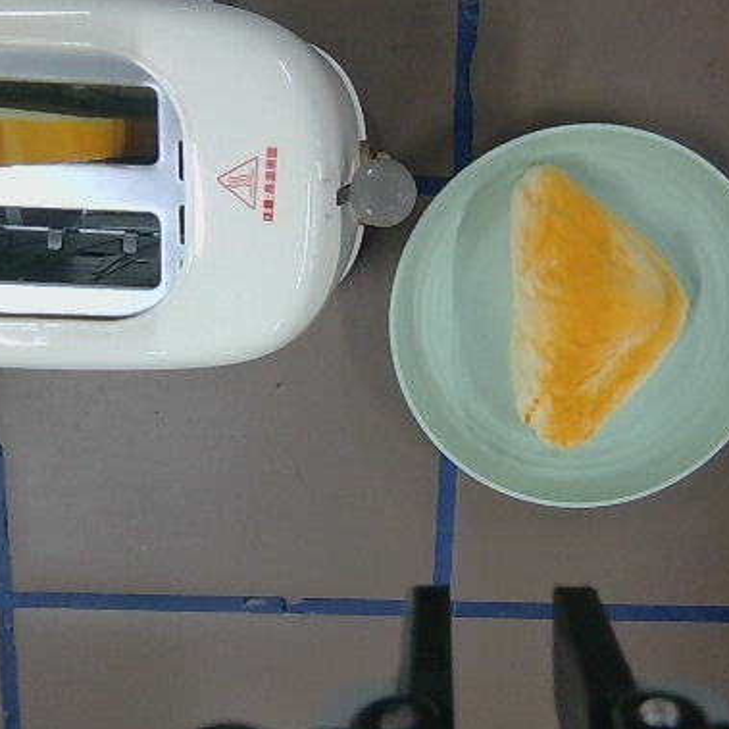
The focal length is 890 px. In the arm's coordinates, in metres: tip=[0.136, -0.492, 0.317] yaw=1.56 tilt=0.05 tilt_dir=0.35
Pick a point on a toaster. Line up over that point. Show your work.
Toaster: at (70, 175)
Going straight down, the gripper lands at: (448, 346)
Offset right in the image ≈ -0.132 m
Offset up in the image ≈ 0.089 m
Image right, in the arm's axes = (cos(yaw), sin(yaw)) = (cos(1.56), sin(1.56)) = (0.011, 1.000)
Image up, in the arm's axes = (-sin(yaw), cos(yaw)) = (-1.000, 0.011)
Move = offset right × image right + offset up × image up = -0.132 × (0.011, 1.000) + 0.089 × (-1.000, 0.011) = (-0.090, -0.131) m
New position = tip + move = (0.136, -0.492) + (-0.090, -0.131) = (0.046, -0.623) m
Distance to move = √((-0.090)² + (-0.131)²) = 0.159 m
Lined up to begin with (within 0.02 m)? 0.159 ≥ 0.02, so no
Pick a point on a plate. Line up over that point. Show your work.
Plate: at (451, 318)
Going straight down, the gripper lands at: (448, 346)
Offset right in the image ≈ 0.002 m
Offset up in the image ≈ 0.015 m
Image right, in the arm's axes = (cos(yaw), sin(yaw)) = (cos(1.56), sin(1.56)) = (0.011, 1.000)
Image up, in the arm's axes = (-sin(yaw), cos(yaw)) = (-1.000, 0.011)
Move = offset right × image right + offset up × image up = 0.002 × (0.011, 1.000) + 0.015 × (-1.000, 0.011) = (-0.015, 0.002) m
New position = tip + move = (0.136, -0.492) + (-0.015, 0.002) = (0.121, -0.490) m
Distance to move = √((-0.015)² + 0.002²) = 0.015 m
Lined up to begin with (within 0.02 m)? 0.015 < 0.02, so yes
